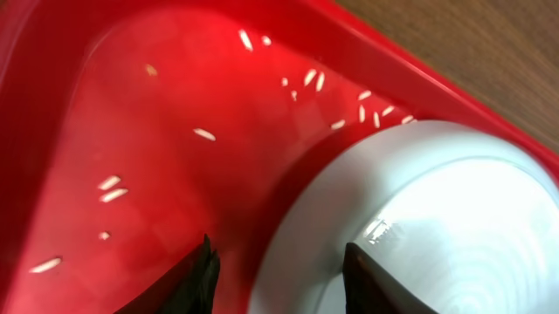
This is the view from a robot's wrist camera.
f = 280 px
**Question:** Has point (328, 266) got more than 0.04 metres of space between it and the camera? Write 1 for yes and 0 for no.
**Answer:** 1

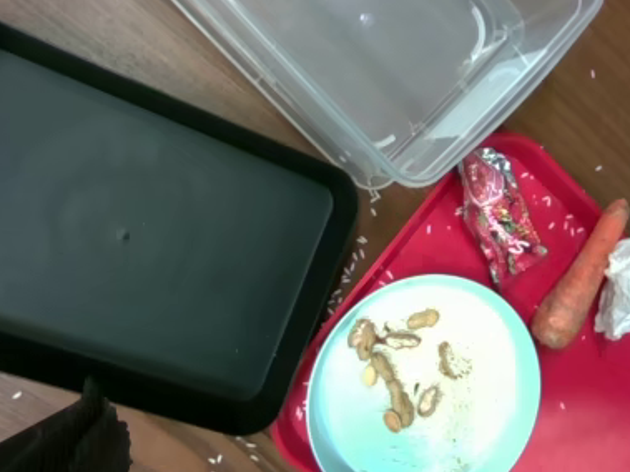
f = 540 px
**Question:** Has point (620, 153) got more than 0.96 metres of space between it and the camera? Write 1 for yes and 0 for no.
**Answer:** 0

